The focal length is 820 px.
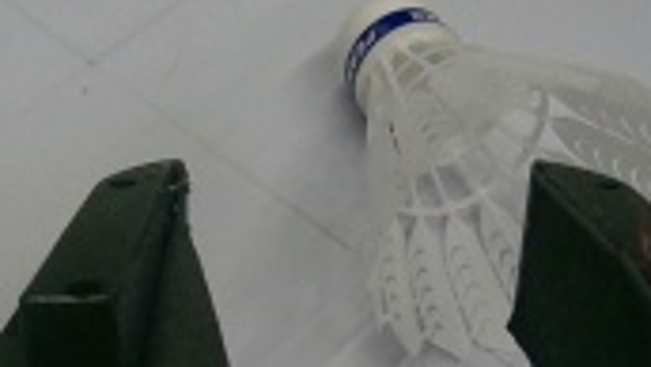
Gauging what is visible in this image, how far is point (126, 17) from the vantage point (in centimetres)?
20.3

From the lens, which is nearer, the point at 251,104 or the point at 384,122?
the point at 384,122

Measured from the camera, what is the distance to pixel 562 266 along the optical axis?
9.7 cm

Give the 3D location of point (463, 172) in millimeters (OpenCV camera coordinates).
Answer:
(31, -2, 185)

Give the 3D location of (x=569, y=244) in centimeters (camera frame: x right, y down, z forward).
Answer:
(2.8, 0.7, 9.5)

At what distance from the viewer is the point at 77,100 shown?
18.6 cm

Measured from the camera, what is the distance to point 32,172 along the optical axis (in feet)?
0.567

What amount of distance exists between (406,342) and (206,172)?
5.7 cm

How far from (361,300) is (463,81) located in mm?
48

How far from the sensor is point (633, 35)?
8.92 inches

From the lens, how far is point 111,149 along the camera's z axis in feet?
0.588

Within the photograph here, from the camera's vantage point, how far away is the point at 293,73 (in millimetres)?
200

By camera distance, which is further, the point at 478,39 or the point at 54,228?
the point at 478,39

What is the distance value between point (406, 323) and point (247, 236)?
38 mm

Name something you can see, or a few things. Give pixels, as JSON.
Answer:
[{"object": "blue band", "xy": [380, 32]}]

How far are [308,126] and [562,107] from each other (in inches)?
2.30

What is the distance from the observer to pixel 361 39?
18.1 cm

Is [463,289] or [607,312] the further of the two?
[463,289]
